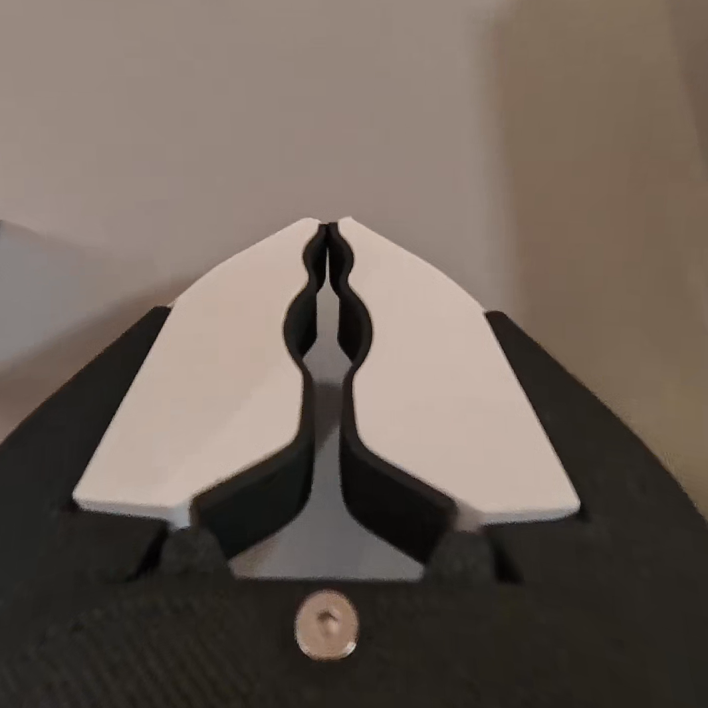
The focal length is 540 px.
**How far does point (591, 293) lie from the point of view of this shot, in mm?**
172 mm

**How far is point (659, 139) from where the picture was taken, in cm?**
17.8 cm

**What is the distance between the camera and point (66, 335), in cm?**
16.6 cm

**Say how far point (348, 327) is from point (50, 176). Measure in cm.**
13.6 cm

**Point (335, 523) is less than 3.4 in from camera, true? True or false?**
false

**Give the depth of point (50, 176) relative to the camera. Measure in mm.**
172 mm

